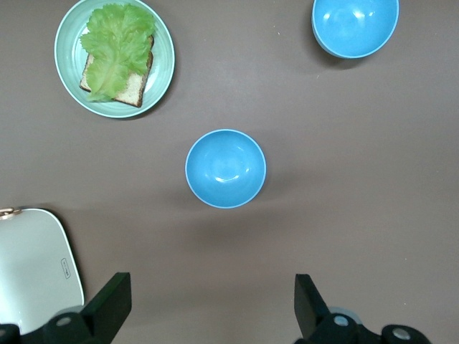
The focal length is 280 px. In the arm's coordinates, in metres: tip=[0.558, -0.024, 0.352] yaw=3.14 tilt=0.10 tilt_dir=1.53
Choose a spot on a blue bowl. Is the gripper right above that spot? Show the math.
Blue bowl: pixel (225, 165)
Spot straight below the gripper: (226, 173)
Gap right in the image: about -0.001 m
Gap up in the image: about 0.016 m
Image right, in the arm's axes = (cos(yaw), sin(yaw)) = (cos(3.14), sin(3.14)) = (-1.000, 0.002)
Image up, in the arm's axes = (-sin(yaw), cos(yaw)) = (-0.002, -1.000)
Move = gap right * image right + gap up * image up = -0.001 * (-1.000, 0.002) + 0.016 * (-0.002, -1.000) = (0.001, -0.016) m
New position = tip + move = (0.558, -0.024) + (0.001, -0.016) = (0.559, -0.040) m
Distance to move = sqrt(0.001^2 + (-0.016)^2) = 0.016 m
Lined up (within 0.02 m)? 0.016 < 0.02, so yes
